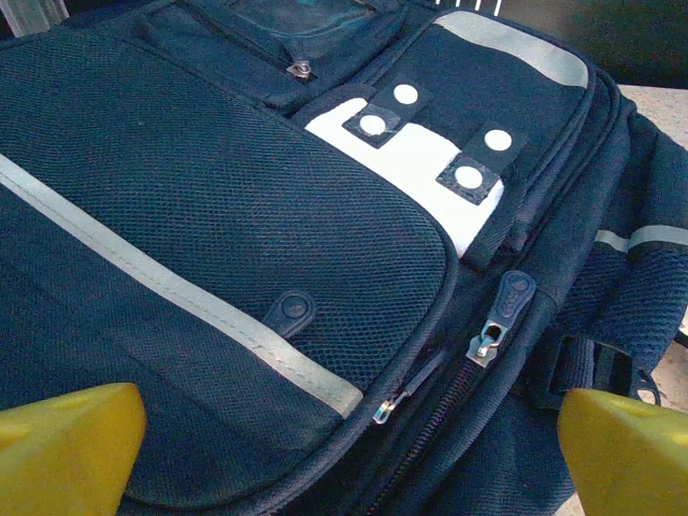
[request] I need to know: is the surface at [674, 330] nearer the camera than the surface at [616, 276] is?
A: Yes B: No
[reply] A: Yes
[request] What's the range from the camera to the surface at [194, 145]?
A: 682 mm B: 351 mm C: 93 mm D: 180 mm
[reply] D: 180 mm
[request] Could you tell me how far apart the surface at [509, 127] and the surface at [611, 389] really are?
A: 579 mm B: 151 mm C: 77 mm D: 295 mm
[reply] B: 151 mm
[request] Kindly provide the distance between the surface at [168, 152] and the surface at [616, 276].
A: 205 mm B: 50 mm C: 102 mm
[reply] A: 205 mm
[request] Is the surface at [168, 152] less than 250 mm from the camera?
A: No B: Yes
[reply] B: Yes
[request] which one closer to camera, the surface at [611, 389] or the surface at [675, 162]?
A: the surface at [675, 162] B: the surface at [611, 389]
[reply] B: the surface at [611, 389]
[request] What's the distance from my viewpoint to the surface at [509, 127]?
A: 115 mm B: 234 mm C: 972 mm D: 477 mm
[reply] B: 234 mm
